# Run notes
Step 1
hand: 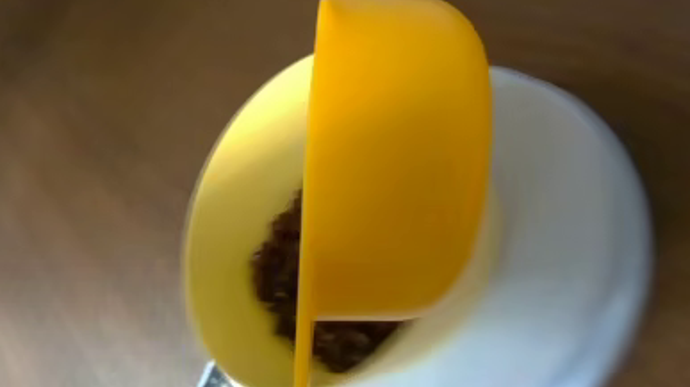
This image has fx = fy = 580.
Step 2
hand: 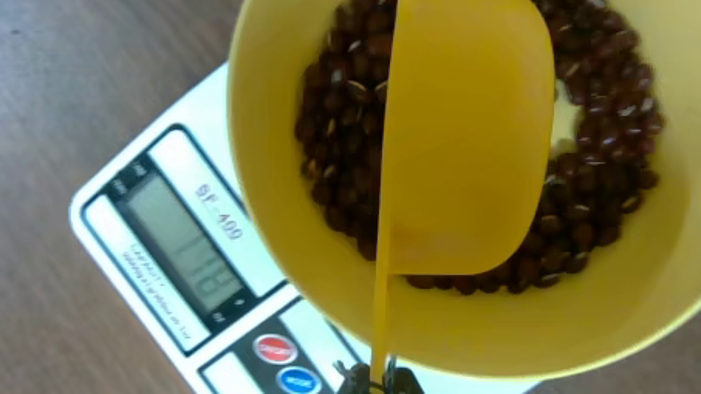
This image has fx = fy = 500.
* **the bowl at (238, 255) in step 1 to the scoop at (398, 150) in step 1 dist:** 13.4 cm
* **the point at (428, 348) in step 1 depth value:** 19.3 cm
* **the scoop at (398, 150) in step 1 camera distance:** 10.4 cm
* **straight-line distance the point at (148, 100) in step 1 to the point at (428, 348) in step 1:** 33.5 cm
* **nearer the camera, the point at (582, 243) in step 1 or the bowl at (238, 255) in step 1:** the point at (582, 243) in step 1
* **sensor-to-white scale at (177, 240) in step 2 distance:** 18.6 cm
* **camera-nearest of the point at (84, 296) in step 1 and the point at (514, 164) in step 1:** the point at (514, 164) in step 1
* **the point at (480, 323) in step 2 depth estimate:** 13.5 cm
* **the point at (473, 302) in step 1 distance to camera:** 19.1 cm
